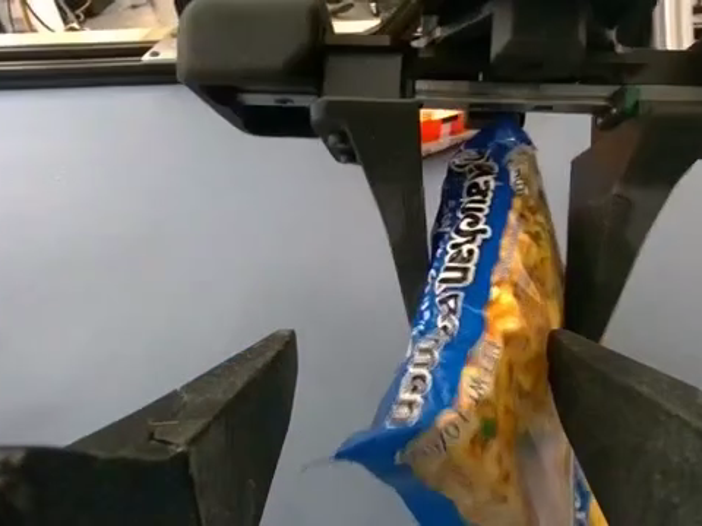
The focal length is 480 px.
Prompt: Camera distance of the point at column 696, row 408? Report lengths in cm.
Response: ~6.5 centimetres

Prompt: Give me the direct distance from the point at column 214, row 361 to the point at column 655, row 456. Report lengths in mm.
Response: ~180 millimetres

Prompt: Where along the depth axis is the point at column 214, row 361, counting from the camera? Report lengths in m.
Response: ~0.213 metres

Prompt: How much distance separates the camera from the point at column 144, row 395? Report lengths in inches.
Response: ~8.0 inches

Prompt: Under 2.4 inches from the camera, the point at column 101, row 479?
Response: yes

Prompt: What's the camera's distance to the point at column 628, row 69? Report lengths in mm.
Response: ~128 millimetres

